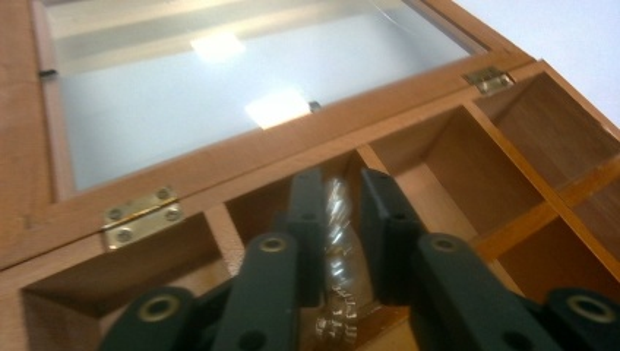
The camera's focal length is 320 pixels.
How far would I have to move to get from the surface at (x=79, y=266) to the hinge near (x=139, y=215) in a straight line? around 2.3 centimetres
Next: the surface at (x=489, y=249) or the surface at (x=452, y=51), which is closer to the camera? the surface at (x=489, y=249)
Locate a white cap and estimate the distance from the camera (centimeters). The camera can't see the white cap from here.
